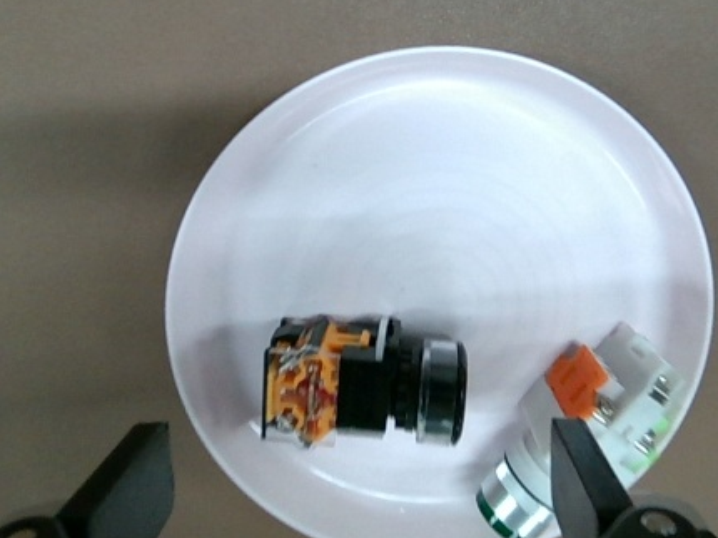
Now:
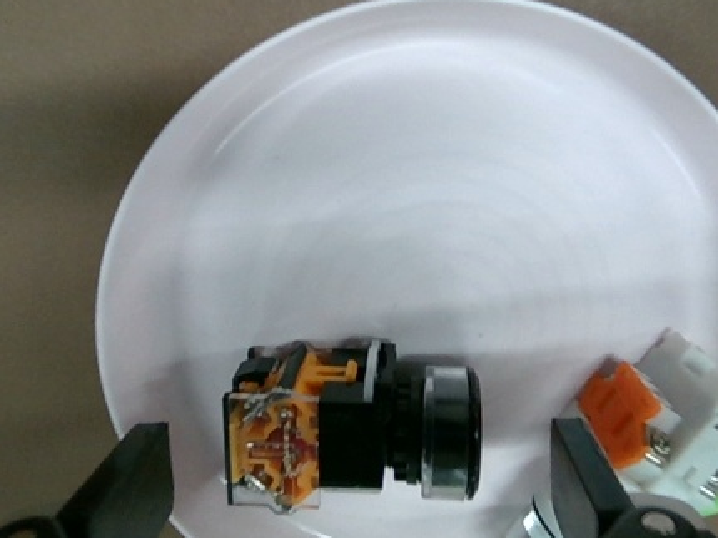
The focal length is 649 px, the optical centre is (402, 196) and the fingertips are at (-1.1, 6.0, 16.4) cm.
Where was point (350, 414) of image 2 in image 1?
[364, 370]
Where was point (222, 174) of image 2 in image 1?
[271, 177]
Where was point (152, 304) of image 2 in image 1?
[207, 279]
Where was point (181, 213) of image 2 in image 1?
[235, 206]
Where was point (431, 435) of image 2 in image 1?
[426, 393]
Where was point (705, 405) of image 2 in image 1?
[643, 378]
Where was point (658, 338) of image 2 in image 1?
[613, 329]
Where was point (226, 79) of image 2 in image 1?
[282, 103]
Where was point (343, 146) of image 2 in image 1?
[369, 159]
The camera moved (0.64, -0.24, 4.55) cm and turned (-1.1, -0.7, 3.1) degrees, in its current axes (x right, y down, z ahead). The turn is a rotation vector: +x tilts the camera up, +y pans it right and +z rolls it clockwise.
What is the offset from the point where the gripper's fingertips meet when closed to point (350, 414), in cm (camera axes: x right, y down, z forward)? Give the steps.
In image 1: (364, 370)
Lens distortion: small
Without the rotation = (364, 370) rotated by (1.1, 0.7, -3.1) degrees = (381, 358)
Parallax in y = 358 - 414 = -56 px
Pixels from centre = 358 - 196 = 162 px
Depth = (focal length * move down - pixels from centre * move ahead) / parallax = (649 * (-0.24) - 162 * 4.55) / (-56) = (-155.76 - 737.1) / (-56) = -892.86 / (-56) = 15.9 cm
Right of the camera = (x - centre x) * depth / focal length = (350 - 402) * 15.9 / 649 = -1.3 cm
Down from the camera = (y - centre y) * depth / focal length = (414 - 196) * 15.9 / 649 = 5.3 cm
From the fingertips = (right, down, depth) - fingertips = (-1.3, 5.3, 15.9) - (-1.1, 6.0, 16.4) = (-0.2, -0.7, -0.5) cm
If I closed now, would that point be between the fingertips? yes
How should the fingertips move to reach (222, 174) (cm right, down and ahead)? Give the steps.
In image 1: (271, 177)
Lens distortion: small
Without the rotation = (271, 177) rotated by (1.1, 0.7, -3.1) degrees = (278, 171)
Parallax in x = 278 - 222 = 56 px
Pixels from centre = 278 - 402 = -124 px
Depth = (focal length * move right - pixels from centre * move ahead) / parallax = (649 * 0.64 - (-124) * 4.55) / 56 = (415.36 - (-564.2)) / 56 = 979.56 / 56 = 17.5 cm
Right of the camera = (x - centre x) * depth / focal length = (222 - 402) * 17.5 / 649 = -4.9 cm
Down from the camera = (y - centre y) * depth / focal length = (174 - 196) * 17.5 / 649 = -0.6 cm
From the fingertips = (right, down, depth) - fingertips = (-4.9, -0.6, 17.5) - (-1.1, 6.0, 16.4) = (-3.8, -6.6, 1.1) cm
If I closed now, would that point be between the fingertips? no
